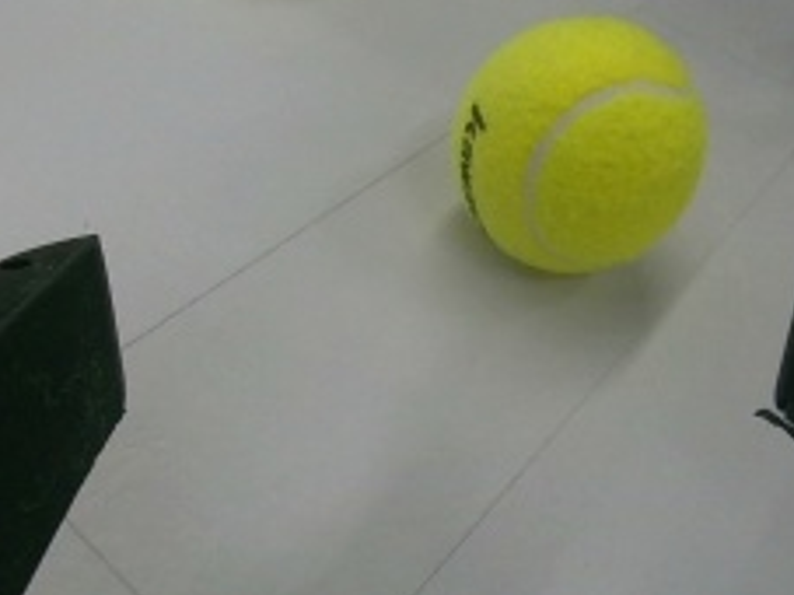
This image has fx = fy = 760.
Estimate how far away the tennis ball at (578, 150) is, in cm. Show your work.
Actual span: about 6.2 cm
Edge pixels: (578, 19), (578, 271)
Apparent span = 271 - 19 = 252 px
Distance from the camera = focal length * actual span / apparent span = 760 * 6.2 / 252 = 18.7 cm
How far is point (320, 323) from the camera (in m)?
0.197
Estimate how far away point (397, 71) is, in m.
0.278
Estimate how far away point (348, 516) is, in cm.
16.4
